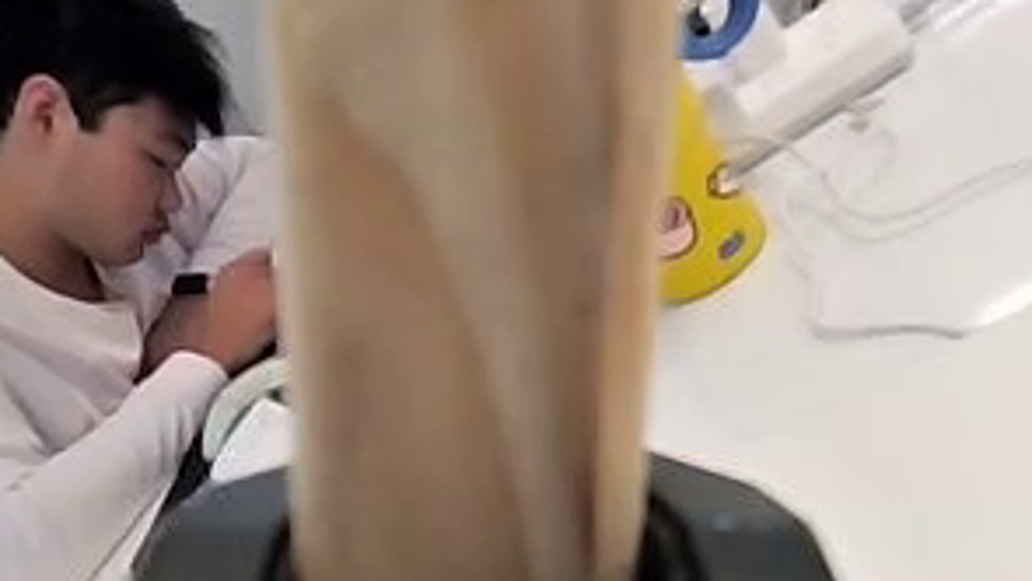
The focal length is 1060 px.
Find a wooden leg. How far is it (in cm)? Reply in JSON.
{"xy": [474, 71], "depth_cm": 6.4}
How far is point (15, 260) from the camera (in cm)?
106.1
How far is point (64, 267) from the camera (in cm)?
108.0
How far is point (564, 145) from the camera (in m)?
0.064
